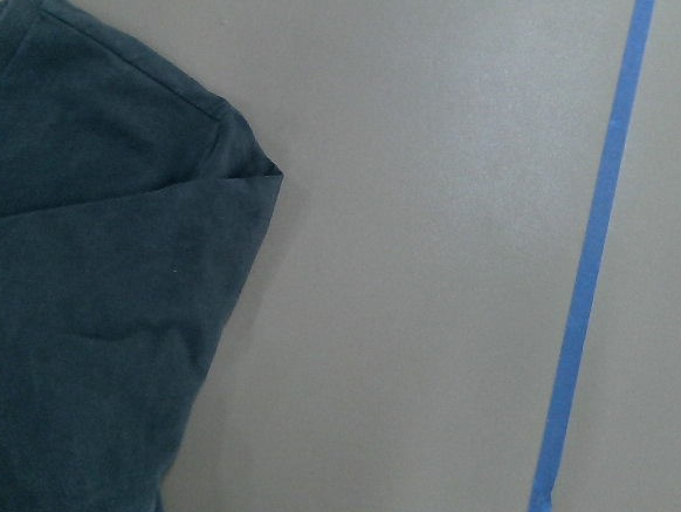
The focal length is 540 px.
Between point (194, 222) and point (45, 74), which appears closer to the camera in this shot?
point (194, 222)

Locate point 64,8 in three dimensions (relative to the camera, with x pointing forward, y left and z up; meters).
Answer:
(0.287, 0.146, 0.131)

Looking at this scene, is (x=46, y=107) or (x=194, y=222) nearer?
(x=194, y=222)

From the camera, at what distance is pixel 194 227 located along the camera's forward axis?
0.870ft

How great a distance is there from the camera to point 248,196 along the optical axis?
268mm

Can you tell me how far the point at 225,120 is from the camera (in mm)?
278

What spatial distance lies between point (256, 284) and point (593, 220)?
0.565 ft

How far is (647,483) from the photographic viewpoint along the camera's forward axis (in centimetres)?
24.8

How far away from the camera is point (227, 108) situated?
280 mm

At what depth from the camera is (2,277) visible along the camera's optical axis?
268 millimetres

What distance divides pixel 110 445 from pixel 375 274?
14.3cm

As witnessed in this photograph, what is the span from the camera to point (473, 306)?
26.5cm

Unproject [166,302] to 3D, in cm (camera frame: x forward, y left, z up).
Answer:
(25.9, 8.3, -2.2)

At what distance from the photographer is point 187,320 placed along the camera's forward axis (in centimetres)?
25.7

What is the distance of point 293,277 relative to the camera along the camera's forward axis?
271 millimetres

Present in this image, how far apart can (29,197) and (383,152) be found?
0.602 feet

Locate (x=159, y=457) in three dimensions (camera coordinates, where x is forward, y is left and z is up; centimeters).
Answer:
(24.1, 8.0, -8.9)

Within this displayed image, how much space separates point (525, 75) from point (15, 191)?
27.3cm

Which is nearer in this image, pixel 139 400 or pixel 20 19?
pixel 139 400

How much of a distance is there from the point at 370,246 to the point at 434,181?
0.05m
